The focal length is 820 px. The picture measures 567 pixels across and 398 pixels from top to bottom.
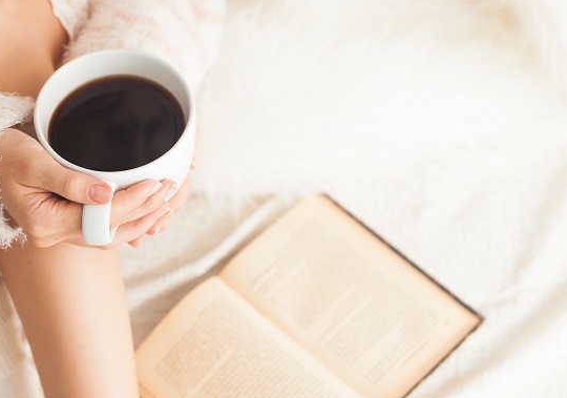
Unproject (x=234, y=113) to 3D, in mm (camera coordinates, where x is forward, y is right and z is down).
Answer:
(894, -54, -93)

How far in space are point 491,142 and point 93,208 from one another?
0.57 m

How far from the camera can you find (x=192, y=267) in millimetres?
880

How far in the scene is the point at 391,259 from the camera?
2.93 feet

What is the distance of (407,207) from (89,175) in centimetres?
48

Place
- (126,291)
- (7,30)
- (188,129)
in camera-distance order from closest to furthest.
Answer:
(188,129) → (7,30) → (126,291)

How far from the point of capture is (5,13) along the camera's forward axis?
69 cm

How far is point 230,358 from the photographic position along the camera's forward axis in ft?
2.67

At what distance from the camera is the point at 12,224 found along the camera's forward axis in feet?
2.07

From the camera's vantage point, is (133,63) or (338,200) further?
(338,200)

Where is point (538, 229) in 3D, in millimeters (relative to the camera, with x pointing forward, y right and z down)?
(924, 282, 34)

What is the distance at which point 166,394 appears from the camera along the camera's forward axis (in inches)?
31.6

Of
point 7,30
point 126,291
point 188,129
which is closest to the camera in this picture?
point 188,129

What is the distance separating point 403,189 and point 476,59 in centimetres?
17

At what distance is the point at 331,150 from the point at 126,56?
1.20 feet

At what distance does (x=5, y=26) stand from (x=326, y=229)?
40 centimetres

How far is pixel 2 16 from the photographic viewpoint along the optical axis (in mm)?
691

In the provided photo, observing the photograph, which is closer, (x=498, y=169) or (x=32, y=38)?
(x=32, y=38)

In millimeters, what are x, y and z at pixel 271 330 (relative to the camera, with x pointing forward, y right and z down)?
(832, -13, 134)

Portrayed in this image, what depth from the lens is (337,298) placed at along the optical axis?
0.87 meters

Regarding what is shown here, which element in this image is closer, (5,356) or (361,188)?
(5,356)

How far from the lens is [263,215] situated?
0.92 metres

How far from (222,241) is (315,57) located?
0.75 ft
